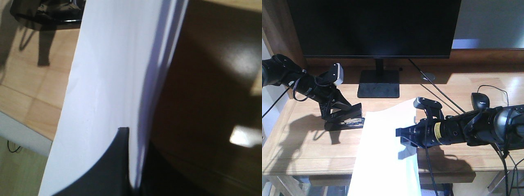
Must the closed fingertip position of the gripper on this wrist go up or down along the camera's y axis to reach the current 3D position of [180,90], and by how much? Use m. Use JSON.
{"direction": "up", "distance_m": 0.030}

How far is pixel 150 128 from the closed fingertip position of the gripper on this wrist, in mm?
82

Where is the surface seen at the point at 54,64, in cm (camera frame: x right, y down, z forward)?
(-10.5, -3.7, 28.3)

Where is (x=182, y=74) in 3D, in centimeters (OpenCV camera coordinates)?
(4.7, -1.5, 18.1)

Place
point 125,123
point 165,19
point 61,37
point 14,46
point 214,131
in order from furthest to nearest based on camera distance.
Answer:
1. point 14,46
2. point 61,37
3. point 125,123
4. point 214,131
5. point 165,19

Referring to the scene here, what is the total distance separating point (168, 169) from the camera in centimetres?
7.5

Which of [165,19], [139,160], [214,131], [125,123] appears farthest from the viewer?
[125,123]

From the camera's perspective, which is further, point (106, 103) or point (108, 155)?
point (106, 103)

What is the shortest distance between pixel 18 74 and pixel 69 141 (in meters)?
0.18

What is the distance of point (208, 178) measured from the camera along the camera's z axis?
0.16 meters

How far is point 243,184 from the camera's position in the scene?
0.14 m

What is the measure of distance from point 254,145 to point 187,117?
0.05m

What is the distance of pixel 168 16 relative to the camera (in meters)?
0.12

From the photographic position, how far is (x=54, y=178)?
0.755ft

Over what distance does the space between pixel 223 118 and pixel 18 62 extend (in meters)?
0.32

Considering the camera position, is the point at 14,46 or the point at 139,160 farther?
the point at 14,46

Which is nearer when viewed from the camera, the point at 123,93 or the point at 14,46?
the point at 123,93

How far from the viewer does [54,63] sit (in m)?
0.28

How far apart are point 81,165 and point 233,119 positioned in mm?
154

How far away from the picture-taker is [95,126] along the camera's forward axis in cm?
21.7

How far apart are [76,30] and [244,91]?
0.21m

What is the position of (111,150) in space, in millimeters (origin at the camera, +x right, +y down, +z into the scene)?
(-8, 26, 89)

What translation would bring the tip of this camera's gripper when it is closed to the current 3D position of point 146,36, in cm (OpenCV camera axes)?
(1.2, -6.9, 2.3)

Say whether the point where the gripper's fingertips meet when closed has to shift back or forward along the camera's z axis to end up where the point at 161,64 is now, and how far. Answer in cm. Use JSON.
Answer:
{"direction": "forward", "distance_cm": 2.3}

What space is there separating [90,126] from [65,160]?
1.89 inches

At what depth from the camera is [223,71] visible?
165 millimetres

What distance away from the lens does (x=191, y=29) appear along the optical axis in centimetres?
18.3
